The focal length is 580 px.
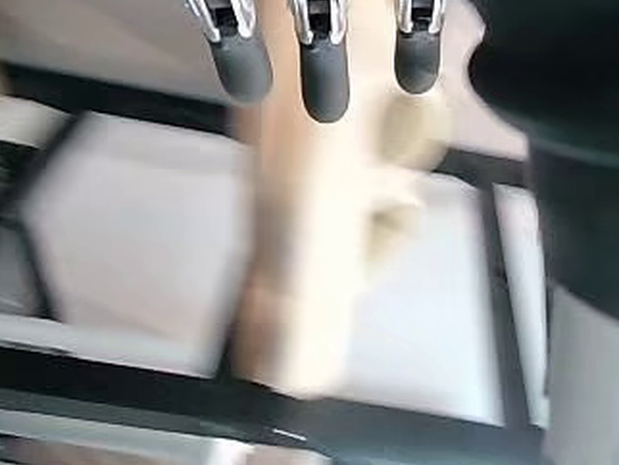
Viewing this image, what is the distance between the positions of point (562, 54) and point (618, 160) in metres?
0.011

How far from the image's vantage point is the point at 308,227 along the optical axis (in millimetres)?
234

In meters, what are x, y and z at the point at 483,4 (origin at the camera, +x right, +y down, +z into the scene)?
(0.018, -0.023, 0.056)

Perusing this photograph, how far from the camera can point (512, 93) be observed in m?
0.056

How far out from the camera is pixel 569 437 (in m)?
0.071

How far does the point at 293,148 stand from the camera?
217 mm

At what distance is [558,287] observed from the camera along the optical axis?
6.3 centimetres

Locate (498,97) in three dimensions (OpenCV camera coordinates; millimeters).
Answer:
(20, -14, 58)

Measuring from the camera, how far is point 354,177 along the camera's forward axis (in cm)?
23.4

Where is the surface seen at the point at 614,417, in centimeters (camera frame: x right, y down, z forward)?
(3.4, 2.1, 6.4)

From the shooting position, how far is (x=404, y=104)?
253 mm

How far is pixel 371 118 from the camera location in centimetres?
23.7

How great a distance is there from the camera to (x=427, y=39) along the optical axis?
15.1cm
